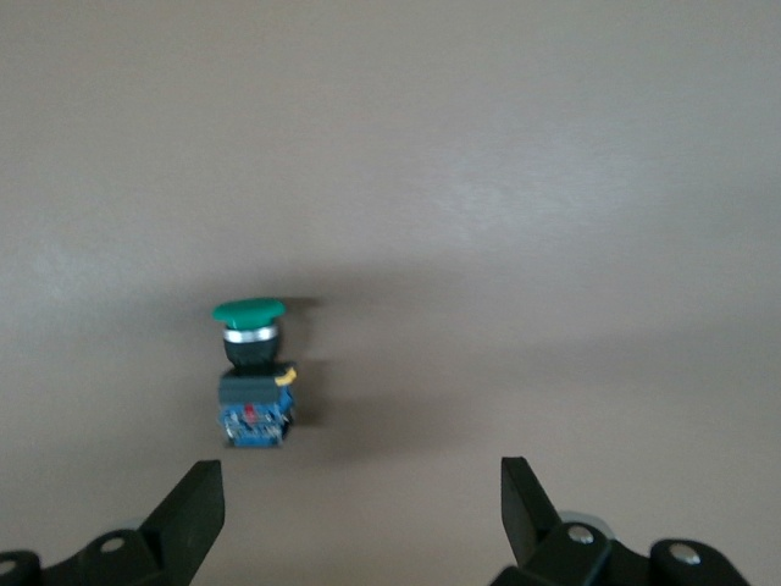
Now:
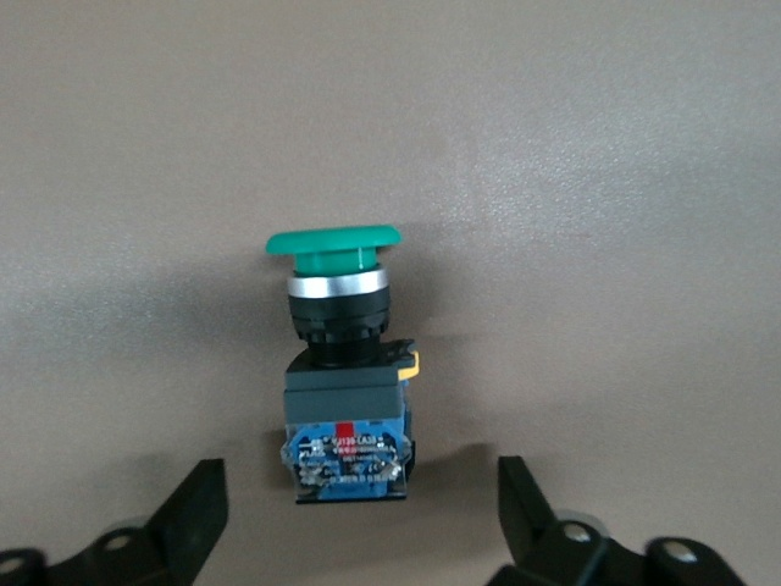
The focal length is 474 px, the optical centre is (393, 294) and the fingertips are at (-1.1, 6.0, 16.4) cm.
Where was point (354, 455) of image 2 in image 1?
[253, 423]
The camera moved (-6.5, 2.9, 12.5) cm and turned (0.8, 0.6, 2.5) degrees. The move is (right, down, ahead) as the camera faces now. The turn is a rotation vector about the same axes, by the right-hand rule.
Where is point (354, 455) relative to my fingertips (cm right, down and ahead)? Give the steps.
In image 1: (253, 423)
Lens distortion: small
With the camera's turn undone = (253, 423) rotated by (-0.8, -0.6, -2.5) degrees = (253, 437)
Disparity in x = 253 - 354 = -101 px
Pixels from centre = 253 - 393 = -140 px
Depth = (focal length * move right - pixels from centre * move ahead) / disparity = (474 * (-6.5) - (-140) * 12.5) / (-101) = (-3081 - (-1750)) / (-101) = -1331 / (-101) = 13.2 cm
Right of the camera = (x - centre x) * depth / focal length = (354 - 393) * 13.2 / 474 = -1.1 cm
Down from the camera = (y - centre y) * depth / focal length = (455 - 294) * 13.2 / 474 = 4.5 cm
Offset = (right, down, depth) - fingertips = (-1.1, 4.5, 13.2) - (-1.1, 6.0, 16.4) = (0.0, -1.5, -3.2) cm
Would closing now pinch that exact spot? no
